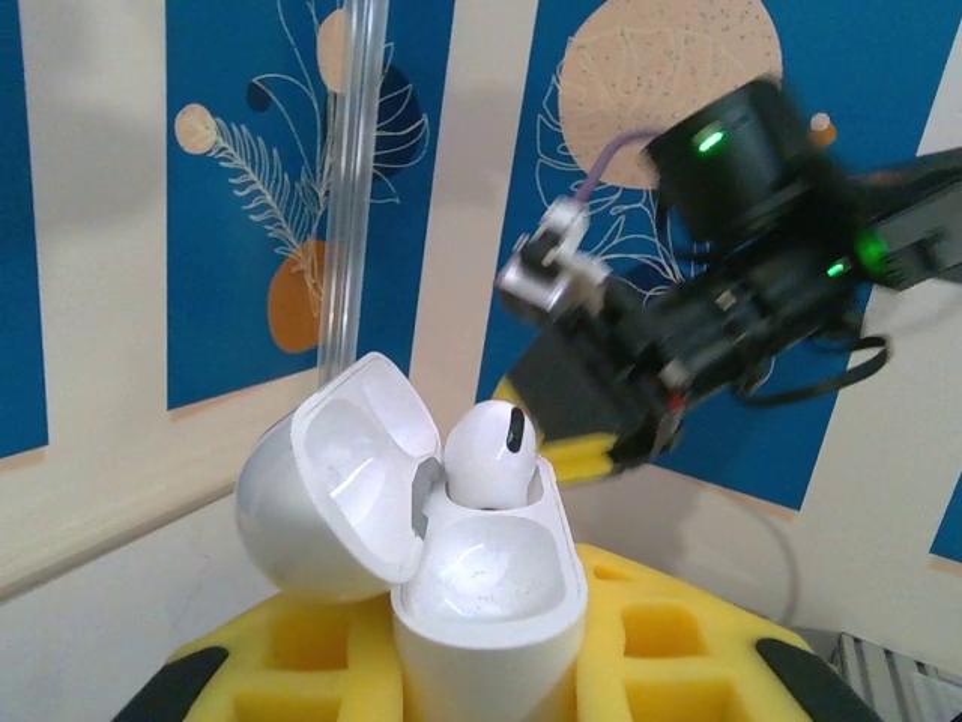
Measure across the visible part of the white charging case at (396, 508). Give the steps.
Actual size ≈ 4.0 cm
Endpoints: (295, 409), (570, 678)
Size in pixels = √((570 − 295)² + (678 − 409)²) = 385 px
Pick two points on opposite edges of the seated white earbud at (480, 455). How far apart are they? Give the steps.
Actual size ≈ 1.4 cm
Endpoints: (444, 455), (535, 455)
Size in pixels = 535 − 444 = 91 px
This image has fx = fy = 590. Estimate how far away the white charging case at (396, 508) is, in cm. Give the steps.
Depth = focal length × actual size ÷ size in pixels = 590 × 4.0 ÷ 385 = 6.1 cm
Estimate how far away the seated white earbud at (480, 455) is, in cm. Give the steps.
Depth = focal length × actual size ÷ size in pixels = 590 × 1.4 ÷ 91 = 9.1 cm
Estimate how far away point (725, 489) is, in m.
0.692
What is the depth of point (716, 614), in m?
0.066
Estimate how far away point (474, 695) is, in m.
0.055
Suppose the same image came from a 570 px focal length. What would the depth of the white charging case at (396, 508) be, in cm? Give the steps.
Depth = focal length × actual size ÷ size in pixels = 570 × 4.0 ÷ 385 = 5.9 cm
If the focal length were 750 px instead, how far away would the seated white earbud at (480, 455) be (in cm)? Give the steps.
Depth = focal length × actual size ÷ size in pixels = 750 × 1.4 ÷ 91 = 11.5 cm
